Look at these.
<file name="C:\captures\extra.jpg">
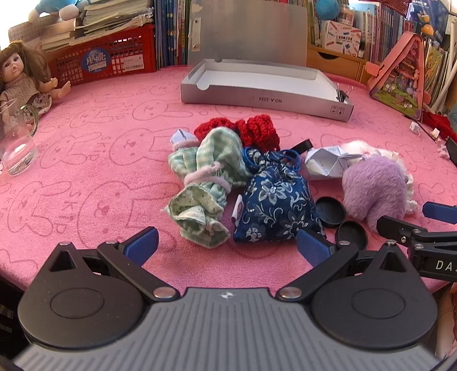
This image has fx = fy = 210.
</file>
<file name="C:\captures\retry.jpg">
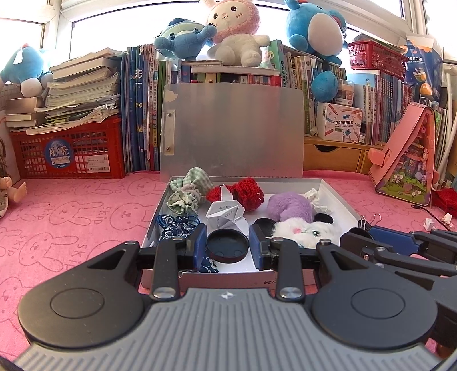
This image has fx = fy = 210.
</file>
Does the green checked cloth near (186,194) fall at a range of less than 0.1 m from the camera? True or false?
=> False
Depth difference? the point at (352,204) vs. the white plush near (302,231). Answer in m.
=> 0.143
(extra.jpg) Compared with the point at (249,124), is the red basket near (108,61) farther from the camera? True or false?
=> True
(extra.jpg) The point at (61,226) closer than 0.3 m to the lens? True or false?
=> True
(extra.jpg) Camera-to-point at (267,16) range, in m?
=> 0.431
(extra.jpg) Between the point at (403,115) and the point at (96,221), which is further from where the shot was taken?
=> point at (403,115)
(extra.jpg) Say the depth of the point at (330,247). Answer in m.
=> 0.094
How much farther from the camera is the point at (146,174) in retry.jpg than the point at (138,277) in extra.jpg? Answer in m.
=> 0.386
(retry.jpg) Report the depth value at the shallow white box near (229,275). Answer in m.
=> 0.186
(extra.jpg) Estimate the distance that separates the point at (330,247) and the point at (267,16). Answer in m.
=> 0.574
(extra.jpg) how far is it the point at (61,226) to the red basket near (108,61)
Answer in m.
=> 0.518
